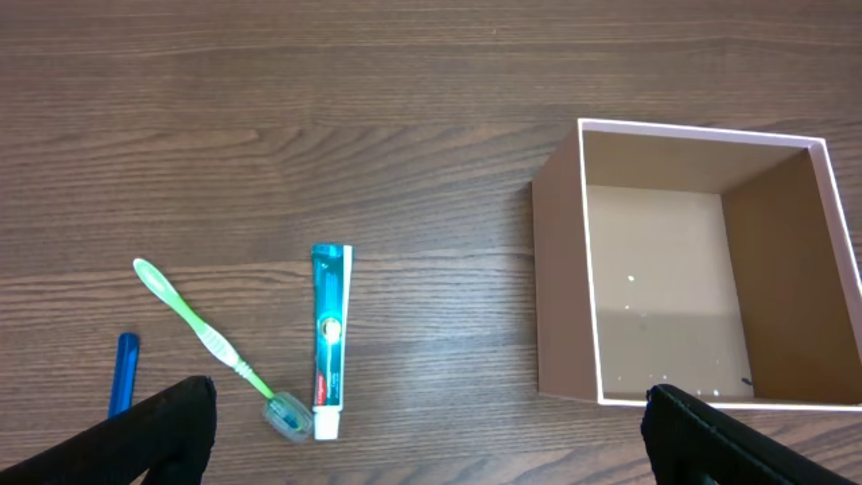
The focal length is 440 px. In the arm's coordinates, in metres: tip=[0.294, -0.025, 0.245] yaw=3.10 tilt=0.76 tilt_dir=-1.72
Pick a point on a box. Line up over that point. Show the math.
Box: pixel (698, 297)
Going straight down, the gripper lands at: (396, 385)
Offset right in the image ~ 0.260 m
Offset up in the image ~ 0.074 m
Image right, in the arm's axes = (cos(yaw), sin(yaw)) = (cos(3.10), sin(3.10)) = (-0.999, 0.042)
Image up, in the arm's axes = (-sin(yaw), cos(yaw)) = (-0.042, -0.999)
Move = offset right * image right + offset up * image up = 0.260 * (-0.999, 0.042) + 0.074 * (-0.042, -0.999) = (-0.263, -0.063) m
New position = tip + move = (0.294, -0.025) + (-0.263, -0.063) = (0.031, -0.088) m
Length of the move = sqrt((-0.263)**2 + (-0.063)**2) = 0.270 m
Lined up before moving (within 0.02 m)? 0.270 >= 0.02, so no
